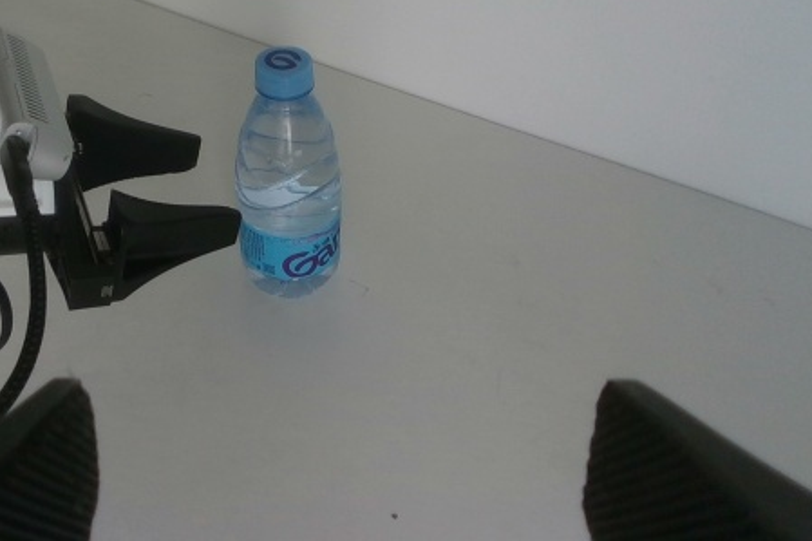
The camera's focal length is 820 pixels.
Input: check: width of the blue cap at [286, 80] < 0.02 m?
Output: No
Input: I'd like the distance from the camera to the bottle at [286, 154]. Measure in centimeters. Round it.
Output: Its depth is about 47 cm.
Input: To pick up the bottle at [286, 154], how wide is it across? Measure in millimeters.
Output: The bottle at [286, 154]: about 61 mm.
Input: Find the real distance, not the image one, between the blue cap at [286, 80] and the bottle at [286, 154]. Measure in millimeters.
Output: Around 44 mm, point to point.
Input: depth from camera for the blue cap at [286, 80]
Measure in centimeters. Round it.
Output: Estimated at 45 cm.
